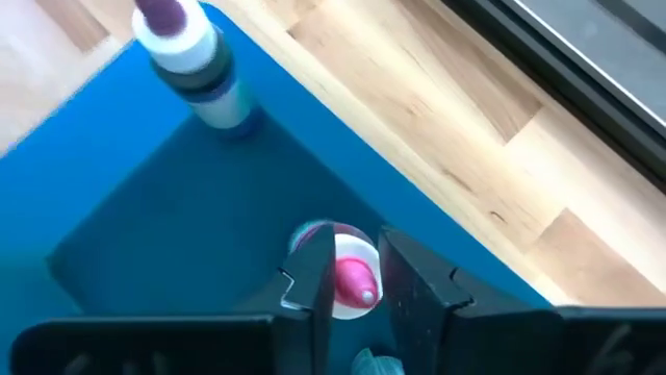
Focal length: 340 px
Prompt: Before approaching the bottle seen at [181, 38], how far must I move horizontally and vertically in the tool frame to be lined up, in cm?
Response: Go 6.8 centimetres left and 6.4 centimetres up.

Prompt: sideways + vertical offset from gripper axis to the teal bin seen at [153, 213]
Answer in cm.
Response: Shift 12.2 centimetres left and 3.2 centimetres down.

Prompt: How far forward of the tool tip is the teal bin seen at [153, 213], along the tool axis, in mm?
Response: Around 94 millimetres forward.

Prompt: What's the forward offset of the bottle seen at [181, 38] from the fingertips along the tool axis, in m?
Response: Estimated 0.044 metres.

